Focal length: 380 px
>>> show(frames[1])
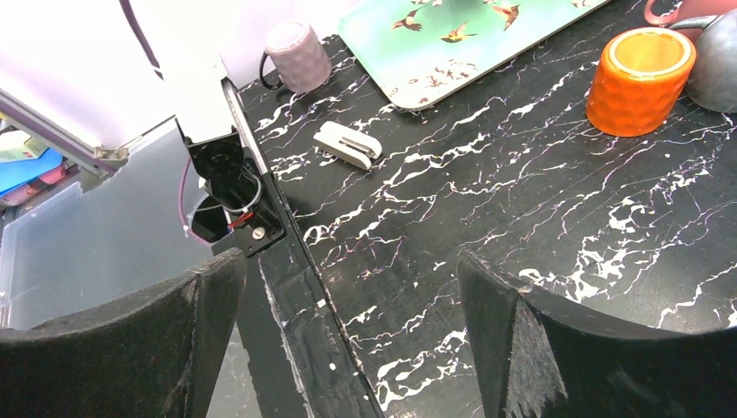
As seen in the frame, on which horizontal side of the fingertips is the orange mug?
right
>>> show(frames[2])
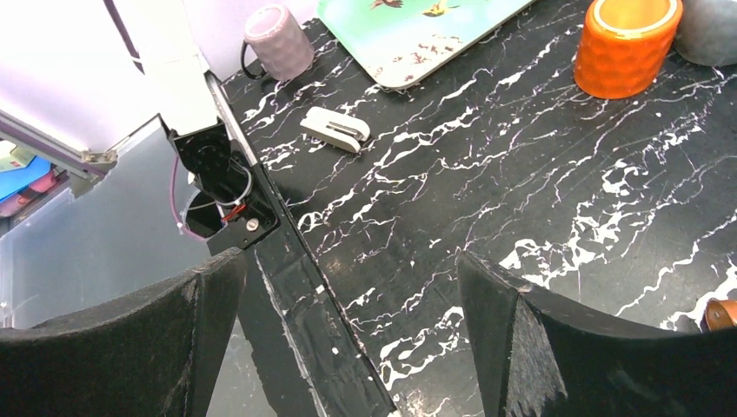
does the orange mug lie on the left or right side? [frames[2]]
right
